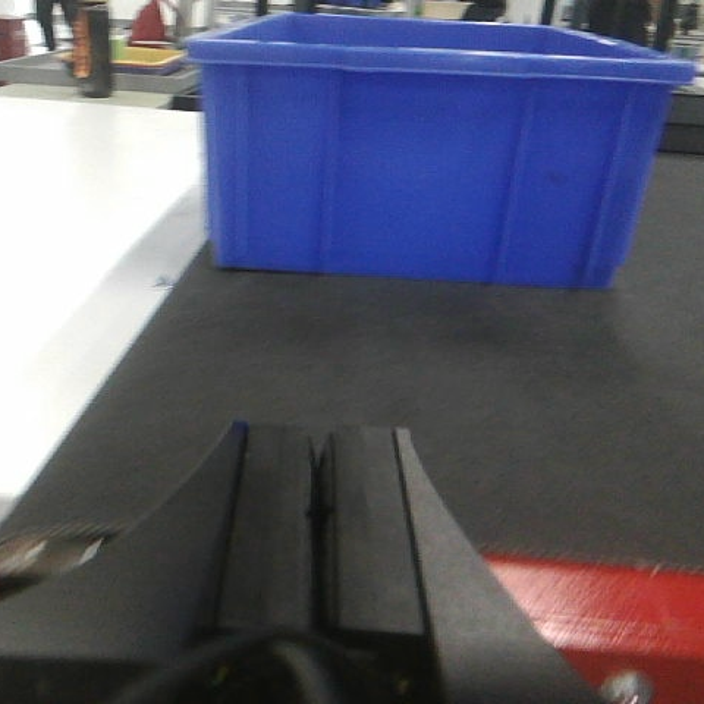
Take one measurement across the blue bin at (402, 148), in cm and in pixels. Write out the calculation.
True size ≈ 31.6 cm
Endpoints: (206, 138), (650, 161)
Size in the image = √((650 − 206)² + (161 − 138)²) = 445 px
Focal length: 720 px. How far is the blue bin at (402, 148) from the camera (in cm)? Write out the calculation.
Distance from the camera = focal length × true size ÷ size in the image = 720 × 31.6 ÷ 445 = 51.1 cm
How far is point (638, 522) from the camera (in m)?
0.321
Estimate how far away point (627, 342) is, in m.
0.483
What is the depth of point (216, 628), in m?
0.073
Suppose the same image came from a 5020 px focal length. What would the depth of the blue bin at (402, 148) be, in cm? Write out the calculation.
Distance from the camera = focal length × true size ÷ size in the image = 5020 × 31.6 ÷ 445 = 356.5 cm
